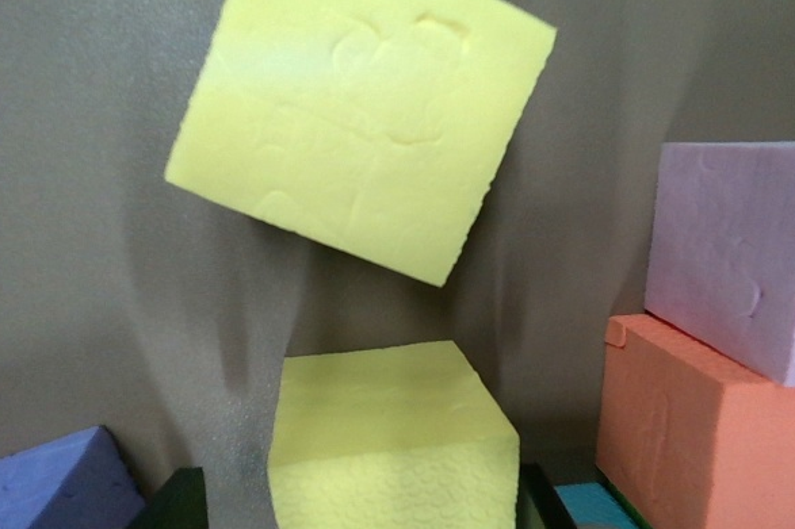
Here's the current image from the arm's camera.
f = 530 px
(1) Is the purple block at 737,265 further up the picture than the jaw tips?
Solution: Yes
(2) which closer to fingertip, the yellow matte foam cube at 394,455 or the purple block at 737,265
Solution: The yellow matte foam cube
